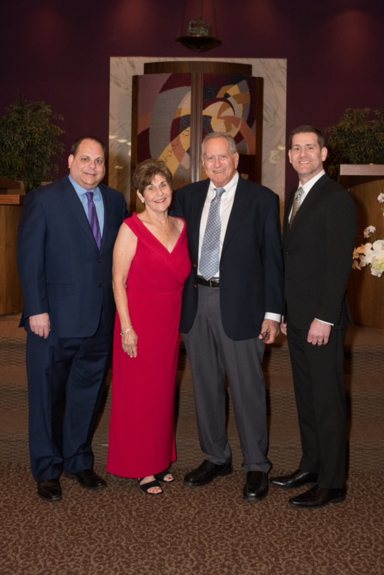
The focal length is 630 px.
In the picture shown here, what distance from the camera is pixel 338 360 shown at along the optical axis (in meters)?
2.93

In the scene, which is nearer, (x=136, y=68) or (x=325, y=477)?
(x=325, y=477)

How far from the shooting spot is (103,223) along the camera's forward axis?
10.2 ft

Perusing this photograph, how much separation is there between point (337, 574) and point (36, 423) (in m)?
1.54

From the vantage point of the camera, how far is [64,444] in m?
3.25

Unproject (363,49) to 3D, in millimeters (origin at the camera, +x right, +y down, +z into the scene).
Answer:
(2386, -3310, 8828)

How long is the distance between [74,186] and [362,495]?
207 centimetres

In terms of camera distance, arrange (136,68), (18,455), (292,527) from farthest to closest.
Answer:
(136,68) > (18,455) > (292,527)

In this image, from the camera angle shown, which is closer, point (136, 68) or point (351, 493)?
point (351, 493)

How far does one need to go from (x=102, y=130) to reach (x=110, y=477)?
6435mm

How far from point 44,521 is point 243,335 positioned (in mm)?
1230

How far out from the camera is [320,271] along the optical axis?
2883 millimetres

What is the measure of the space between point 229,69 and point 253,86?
0.36 metres

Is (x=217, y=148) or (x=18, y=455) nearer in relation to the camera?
(x=217, y=148)

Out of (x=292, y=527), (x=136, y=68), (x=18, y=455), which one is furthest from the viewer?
(x=136, y=68)

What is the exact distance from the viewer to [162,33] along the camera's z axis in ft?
29.0

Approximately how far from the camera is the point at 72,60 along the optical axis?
8852 mm

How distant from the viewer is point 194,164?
772 centimetres

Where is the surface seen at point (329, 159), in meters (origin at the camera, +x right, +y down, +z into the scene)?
(1.47, -1.36, 6.78)

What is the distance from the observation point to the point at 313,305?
9.51 feet

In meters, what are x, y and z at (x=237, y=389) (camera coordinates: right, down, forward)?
(0.22, 0.50, 3.10)

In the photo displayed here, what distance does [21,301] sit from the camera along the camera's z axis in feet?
18.2

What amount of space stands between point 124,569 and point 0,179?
3.79 m
